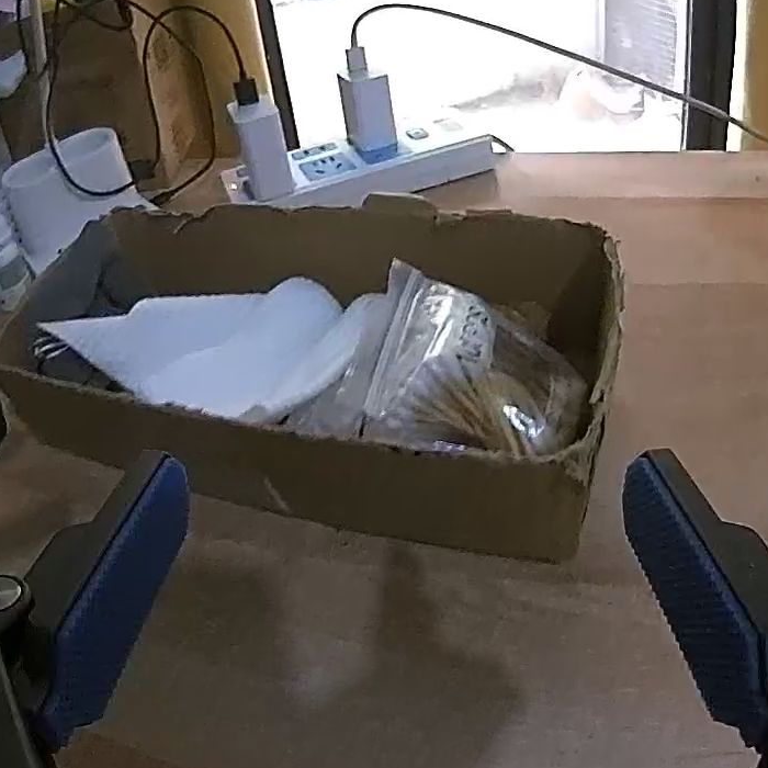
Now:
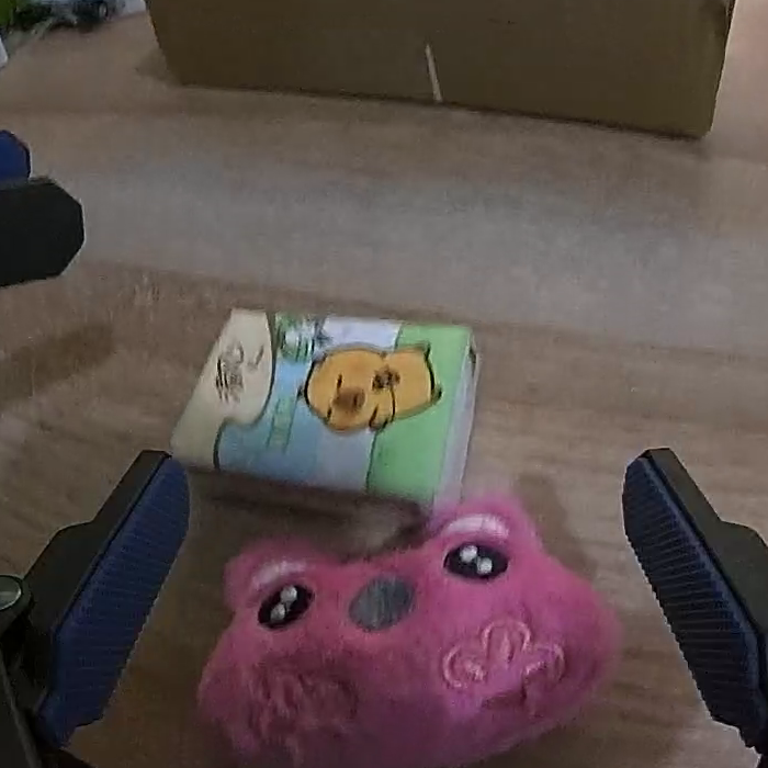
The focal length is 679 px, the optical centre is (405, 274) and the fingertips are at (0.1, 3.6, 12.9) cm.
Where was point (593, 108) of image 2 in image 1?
[448, 539]
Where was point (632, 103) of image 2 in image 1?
[488, 541]
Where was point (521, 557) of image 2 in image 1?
out of view
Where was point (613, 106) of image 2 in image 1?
[469, 540]
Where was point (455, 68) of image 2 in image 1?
[300, 498]
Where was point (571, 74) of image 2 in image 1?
[418, 517]
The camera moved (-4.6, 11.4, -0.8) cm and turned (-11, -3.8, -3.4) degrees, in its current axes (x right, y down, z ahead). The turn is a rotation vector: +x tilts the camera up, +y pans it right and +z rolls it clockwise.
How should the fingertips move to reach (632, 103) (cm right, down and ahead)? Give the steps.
Same point in image 1: (488, 541)
Lens distortion: too large to triangulate
Depth ≈ 24.1 cm
Right of the camera ≈ 8.6 cm
Down from the camera ≈ -6.5 cm
Offset = (right, down, depth) - fingertips = (8.6, -6.5, 24.1) - (0.1, 3.6, 12.9) = (8.5, -10.1, 11.2) cm
Would closing now pinch that exact spot? no
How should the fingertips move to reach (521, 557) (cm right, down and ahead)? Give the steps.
Same point in image 1: out of view, so can't triangulate
Depth ≈ 11.7 cm
Right of the camera ≈ 2.2 cm
Down from the camera ≈ 5.3 cm
Offset = (right, down, depth) - fingertips = (2.2, 5.3, 11.7) - (0.1, 3.6, 12.9) = (2.1, 1.7, -1.2) cm
Would closing now pinch that exact spot? maybe
